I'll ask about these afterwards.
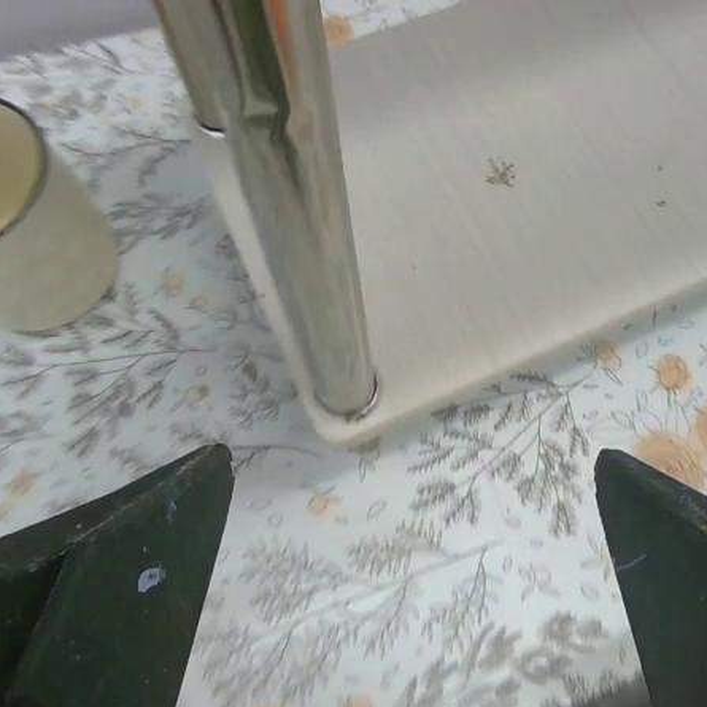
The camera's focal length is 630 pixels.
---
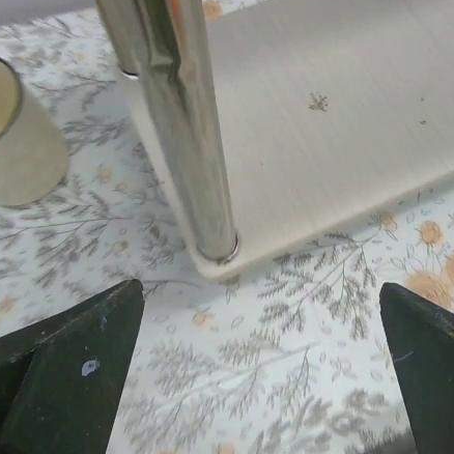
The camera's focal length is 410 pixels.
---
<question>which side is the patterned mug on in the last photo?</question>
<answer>Left</answer>
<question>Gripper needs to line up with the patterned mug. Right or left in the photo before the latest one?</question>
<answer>Left</answer>
